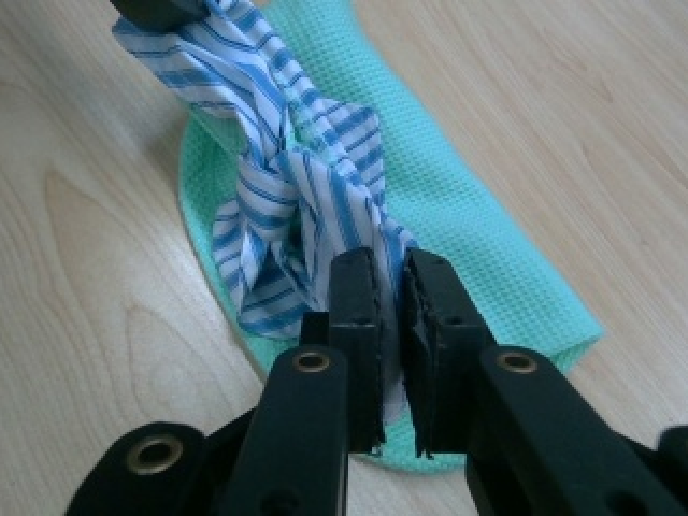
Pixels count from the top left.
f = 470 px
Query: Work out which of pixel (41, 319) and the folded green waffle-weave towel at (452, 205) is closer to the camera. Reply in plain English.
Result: The nearer one is pixel (41, 319).
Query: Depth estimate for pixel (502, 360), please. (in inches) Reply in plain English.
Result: Around 2.7 inches.
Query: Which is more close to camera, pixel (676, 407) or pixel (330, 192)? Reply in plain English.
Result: That would be pixel (330, 192).
